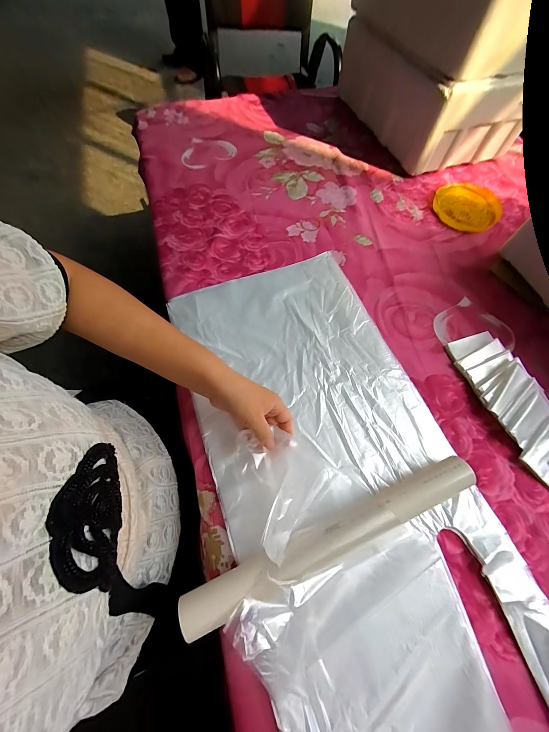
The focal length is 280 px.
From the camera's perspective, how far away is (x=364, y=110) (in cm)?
68.8

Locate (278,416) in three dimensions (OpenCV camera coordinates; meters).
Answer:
(0.005, 0.066, 0.363)

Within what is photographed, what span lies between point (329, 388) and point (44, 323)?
0.338m

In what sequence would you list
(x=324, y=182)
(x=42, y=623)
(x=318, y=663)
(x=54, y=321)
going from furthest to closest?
(x=324, y=182) > (x=318, y=663) > (x=54, y=321) > (x=42, y=623)

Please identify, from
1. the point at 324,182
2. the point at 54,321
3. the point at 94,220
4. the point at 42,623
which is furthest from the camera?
the point at 94,220

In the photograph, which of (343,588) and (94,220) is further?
(94,220)

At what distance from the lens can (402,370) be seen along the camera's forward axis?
42.5 cm

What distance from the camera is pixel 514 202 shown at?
23.17 inches

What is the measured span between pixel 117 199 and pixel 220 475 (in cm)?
168.5

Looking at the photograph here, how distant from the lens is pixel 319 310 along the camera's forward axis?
0.467m

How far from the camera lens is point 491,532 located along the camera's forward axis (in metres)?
0.335

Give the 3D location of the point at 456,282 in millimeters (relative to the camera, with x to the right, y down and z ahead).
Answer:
(328, -151, 498)

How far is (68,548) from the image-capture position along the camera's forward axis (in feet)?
0.627

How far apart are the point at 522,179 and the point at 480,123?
0.175 metres

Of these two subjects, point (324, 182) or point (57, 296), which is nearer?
point (57, 296)

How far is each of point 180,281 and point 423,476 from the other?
1.579 feet

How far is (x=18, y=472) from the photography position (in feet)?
0.566

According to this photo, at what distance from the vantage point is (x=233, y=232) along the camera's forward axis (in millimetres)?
550

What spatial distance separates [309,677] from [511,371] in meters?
0.452

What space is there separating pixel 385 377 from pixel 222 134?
0.695 meters

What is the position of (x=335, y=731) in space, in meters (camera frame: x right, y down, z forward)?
(0.059, 0.351, 0.265)

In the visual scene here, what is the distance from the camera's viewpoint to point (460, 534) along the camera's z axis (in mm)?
337

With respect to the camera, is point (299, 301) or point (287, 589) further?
point (299, 301)
